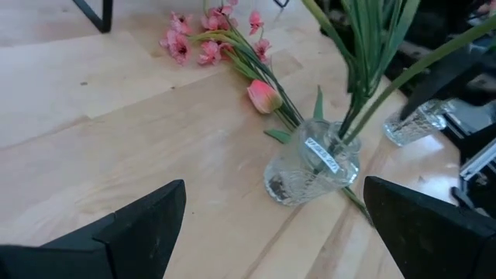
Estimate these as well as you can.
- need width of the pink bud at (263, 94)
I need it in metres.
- roughly 0.044 metres
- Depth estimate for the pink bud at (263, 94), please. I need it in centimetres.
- roughly 31.3 centimetres
